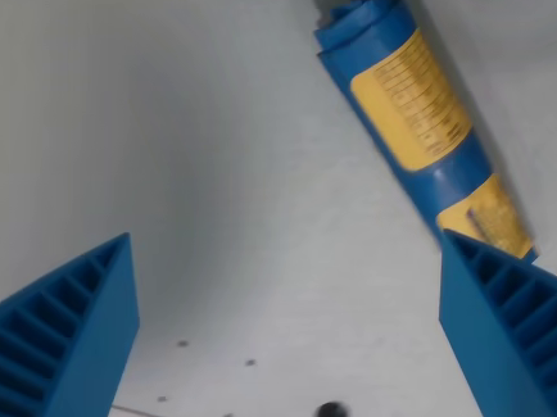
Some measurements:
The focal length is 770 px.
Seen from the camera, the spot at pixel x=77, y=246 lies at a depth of 37.1cm.
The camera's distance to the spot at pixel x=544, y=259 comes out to 37.1cm.
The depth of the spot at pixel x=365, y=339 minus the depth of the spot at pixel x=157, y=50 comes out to 5.6cm.
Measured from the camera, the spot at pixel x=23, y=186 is 35.9cm away.
